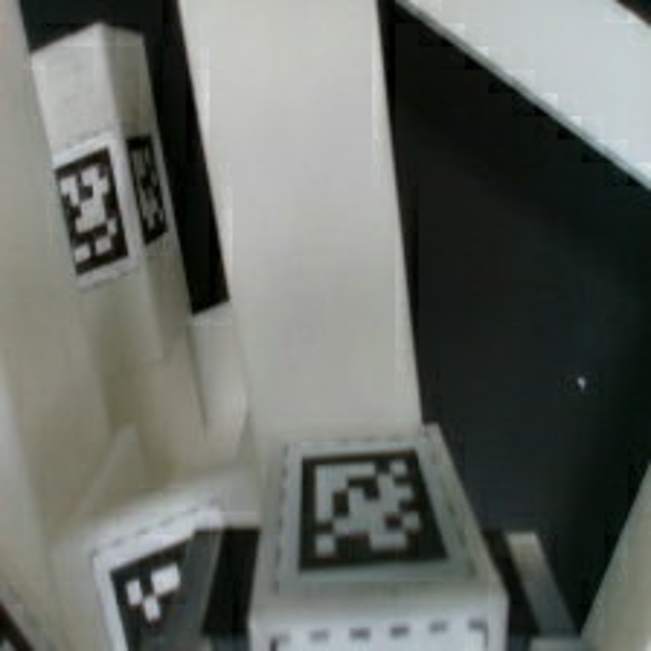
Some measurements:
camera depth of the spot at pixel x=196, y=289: 189 mm
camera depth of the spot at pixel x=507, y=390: 178 mm
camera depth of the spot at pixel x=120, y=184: 145 mm
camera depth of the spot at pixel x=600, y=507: 179 mm
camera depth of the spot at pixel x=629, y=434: 174 mm
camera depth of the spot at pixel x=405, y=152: 169 mm
